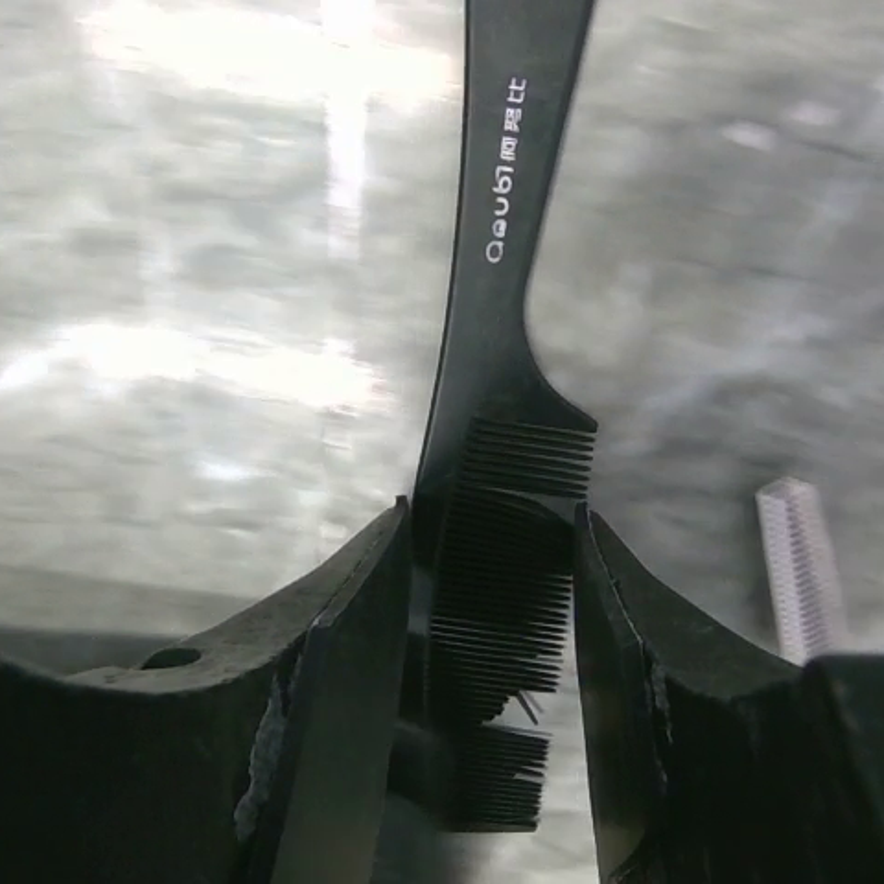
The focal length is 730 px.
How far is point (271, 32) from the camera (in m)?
0.12
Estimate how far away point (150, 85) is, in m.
0.12
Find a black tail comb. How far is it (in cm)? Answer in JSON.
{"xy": [501, 369], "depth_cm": 13.9}
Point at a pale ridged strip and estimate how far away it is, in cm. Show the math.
Pixel: (800, 562)
Edges: (768, 575), (836, 564)
Span in the image = √((836 − 768)² + (575 − 564)²) = 69 px
Real span ≈ 1.4 cm
Distance = focal length × real span ÷ span in the image = 730 × 1.4 ÷ 69 = 14.8 cm
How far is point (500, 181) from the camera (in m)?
0.13
